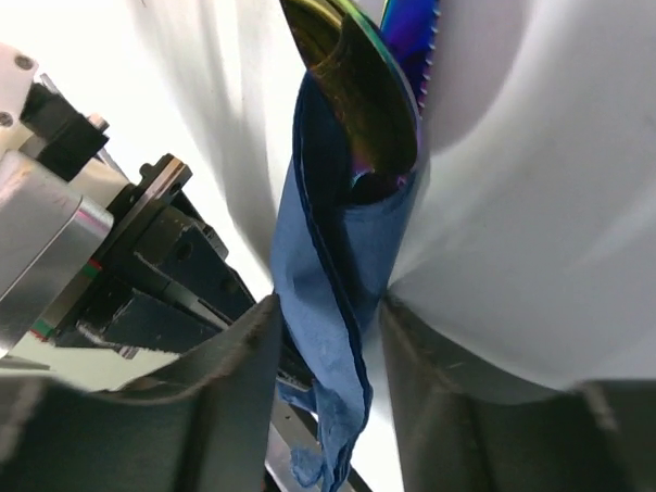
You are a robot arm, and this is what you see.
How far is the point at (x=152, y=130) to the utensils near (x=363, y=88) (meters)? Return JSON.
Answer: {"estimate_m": 0.248}
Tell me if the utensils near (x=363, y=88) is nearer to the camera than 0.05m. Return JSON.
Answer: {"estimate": false}
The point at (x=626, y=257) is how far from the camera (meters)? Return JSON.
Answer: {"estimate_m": 0.076}
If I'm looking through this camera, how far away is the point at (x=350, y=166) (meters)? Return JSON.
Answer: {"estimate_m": 0.110}
